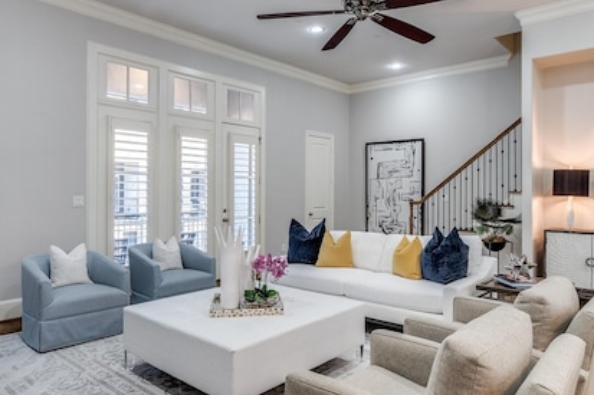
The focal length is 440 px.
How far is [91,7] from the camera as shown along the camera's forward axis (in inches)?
185

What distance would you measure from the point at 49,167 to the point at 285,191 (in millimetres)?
3378

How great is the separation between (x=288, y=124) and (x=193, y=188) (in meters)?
2.07

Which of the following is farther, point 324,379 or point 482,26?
point 482,26

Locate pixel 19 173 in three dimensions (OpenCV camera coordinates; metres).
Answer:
(-2.63, -0.23, 4.27)

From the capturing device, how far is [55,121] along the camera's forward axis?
4.49 metres

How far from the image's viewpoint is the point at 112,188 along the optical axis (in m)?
4.88

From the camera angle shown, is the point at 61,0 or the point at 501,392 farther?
the point at 61,0

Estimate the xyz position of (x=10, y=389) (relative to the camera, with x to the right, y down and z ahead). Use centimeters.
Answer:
(-180, 121, 285)

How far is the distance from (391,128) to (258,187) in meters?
2.64

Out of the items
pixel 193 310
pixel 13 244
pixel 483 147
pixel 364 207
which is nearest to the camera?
pixel 193 310

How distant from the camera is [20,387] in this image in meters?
2.89

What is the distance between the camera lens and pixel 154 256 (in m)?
4.71

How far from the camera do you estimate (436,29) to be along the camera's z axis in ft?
17.2

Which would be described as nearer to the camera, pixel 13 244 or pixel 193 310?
pixel 193 310

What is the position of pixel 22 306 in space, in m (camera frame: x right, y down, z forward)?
(-2.38, 0.95, 3.93)

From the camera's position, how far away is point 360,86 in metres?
7.96

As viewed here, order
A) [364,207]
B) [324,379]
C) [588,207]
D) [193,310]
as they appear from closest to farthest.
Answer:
[324,379] < [193,310] < [588,207] < [364,207]

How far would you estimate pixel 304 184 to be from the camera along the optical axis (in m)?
7.25

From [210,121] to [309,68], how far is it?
6.68 feet

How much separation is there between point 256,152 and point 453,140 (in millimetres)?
3049

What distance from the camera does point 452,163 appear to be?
6.85 meters

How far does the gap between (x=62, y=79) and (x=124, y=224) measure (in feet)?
5.36
